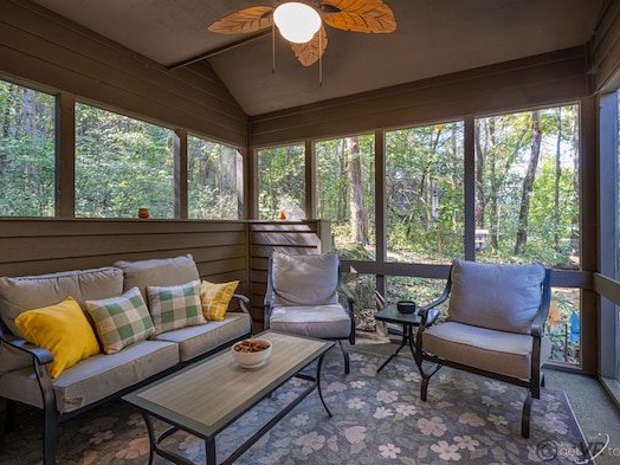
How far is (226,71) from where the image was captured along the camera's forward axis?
3857 millimetres

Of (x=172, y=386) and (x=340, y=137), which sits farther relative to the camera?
(x=340, y=137)

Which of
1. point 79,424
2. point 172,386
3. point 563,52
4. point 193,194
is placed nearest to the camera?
point 172,386

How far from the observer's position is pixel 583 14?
7.77 ft

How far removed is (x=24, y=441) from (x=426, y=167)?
377cm

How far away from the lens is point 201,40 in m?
3.06

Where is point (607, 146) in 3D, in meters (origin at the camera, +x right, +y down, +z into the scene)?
(2.36, -0.68, 2.39)

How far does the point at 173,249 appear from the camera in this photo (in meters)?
3.36

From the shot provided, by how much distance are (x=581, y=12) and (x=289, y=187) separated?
3138 mm

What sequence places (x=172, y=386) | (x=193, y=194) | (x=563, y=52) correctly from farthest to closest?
(x=193, y=194) → (x=563, y=52) → (x=172, y=386)

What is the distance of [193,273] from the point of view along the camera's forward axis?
3020 millimetres

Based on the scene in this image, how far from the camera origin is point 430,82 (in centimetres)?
318

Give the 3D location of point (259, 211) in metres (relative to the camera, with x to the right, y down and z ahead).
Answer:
(-0.66, -0.28, 4.30)

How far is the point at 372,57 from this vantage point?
3.18m

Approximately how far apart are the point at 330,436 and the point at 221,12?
3.37 m

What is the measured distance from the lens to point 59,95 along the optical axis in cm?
259

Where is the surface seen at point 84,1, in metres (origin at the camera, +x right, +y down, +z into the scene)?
(-1.71, -1.76, 2.56)

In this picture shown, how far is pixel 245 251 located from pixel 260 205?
2.12 feet

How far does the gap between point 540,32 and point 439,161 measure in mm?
1275

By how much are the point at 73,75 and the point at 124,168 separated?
0.78 m

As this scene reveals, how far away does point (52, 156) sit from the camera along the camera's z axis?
2.55 metres

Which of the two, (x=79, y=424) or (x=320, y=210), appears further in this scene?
(x=320, y=210)
